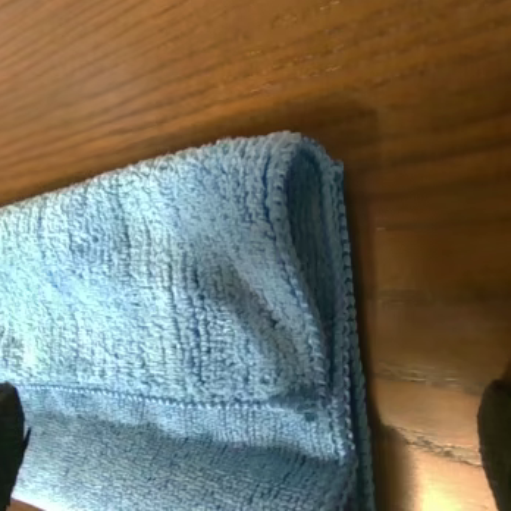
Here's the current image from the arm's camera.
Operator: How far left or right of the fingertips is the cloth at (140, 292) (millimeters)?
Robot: 31 millimeters to the left
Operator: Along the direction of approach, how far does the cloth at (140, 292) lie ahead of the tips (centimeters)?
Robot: 4.8 centimeters
